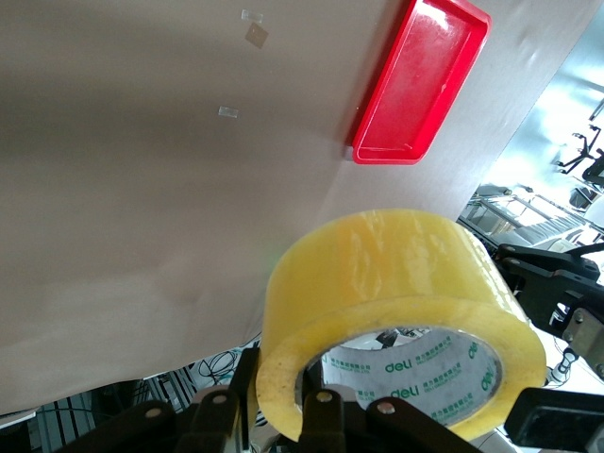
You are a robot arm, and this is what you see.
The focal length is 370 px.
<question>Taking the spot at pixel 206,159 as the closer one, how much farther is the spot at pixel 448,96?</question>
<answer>Roughly 27.1 cm farther from the camera.</answer>
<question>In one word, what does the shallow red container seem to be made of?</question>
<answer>Plastic</answer>
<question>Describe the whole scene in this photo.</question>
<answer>A large roll of yellowish tape with a printed inner core is in the foreground, close to the black parts of a gripper. Beyond it is a brown tabletop holding a shallow red container and a few small bits of tape. A bright room with a black chair, cables and metal framework shows around the table's edges.</answer>
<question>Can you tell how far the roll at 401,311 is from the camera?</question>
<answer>The camera is 11.3 cm from the roll at 401,311.</answer>
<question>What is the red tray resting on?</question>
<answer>A brown tabletop</answer>
